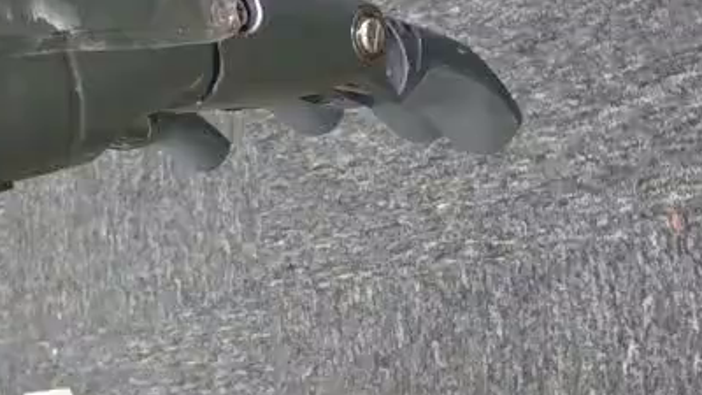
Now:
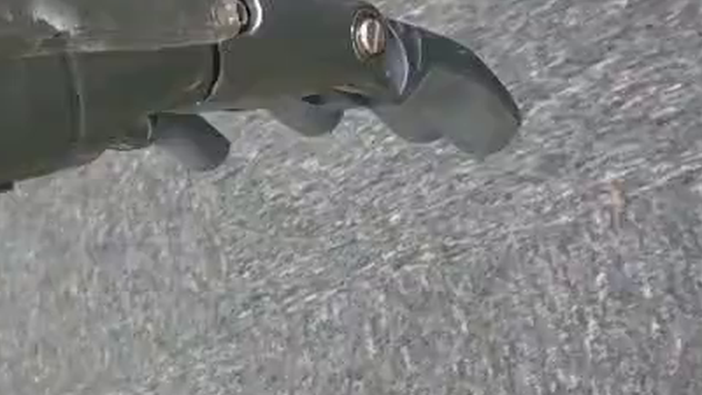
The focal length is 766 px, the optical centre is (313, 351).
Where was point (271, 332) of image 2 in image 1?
[300, 305]
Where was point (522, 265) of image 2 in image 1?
[567, 277]
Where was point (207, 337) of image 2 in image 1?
[235, 301]
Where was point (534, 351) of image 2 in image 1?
[568, 366]
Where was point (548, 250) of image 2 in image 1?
[597, 265]
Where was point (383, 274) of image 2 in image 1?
[422, 264]
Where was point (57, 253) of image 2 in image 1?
[89, 191]
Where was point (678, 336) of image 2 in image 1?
out of view
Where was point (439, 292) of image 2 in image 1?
[478, 291]
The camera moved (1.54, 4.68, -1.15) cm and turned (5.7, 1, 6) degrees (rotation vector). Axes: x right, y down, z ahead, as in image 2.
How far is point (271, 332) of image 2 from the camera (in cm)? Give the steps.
Match in image 1: (300, 305)
Lens distortion: small
Corrected for the turn = (300, 305) rotated by (-5.7, -1, -6) degrees = (286, 383)
Shift in y = 383 - 332 = 51 px
Pixels from centre = 383 - 351 = 32 px
Depth = (focal length * move down - pixels from centre * move ahead) / shift = (766 * 4.68 - 32 * (-1.15)) / 51 = (3584.88 - (-36.8)) / 51 = 3621.68 / 51 = 71.0 cm
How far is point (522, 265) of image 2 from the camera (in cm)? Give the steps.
Match in image 1: (567, 277)
Lens distortion: small
Corrected for the turn = (567, 277) rotated by (-5.7, -1, -6) degrees = (546, 328)
Shift in y = 328 - 265 = 63 px
Pixels from centre = 328 - 351 = -23 px
Depth = (focal length * move down - pixels from centre * move ahead) / shift = (766 * 4.68 - (-23) * (-1.15)) / 63 = (3584.88 - 26.45) / 63 = 3558.43 / 63 = 56.5 cm
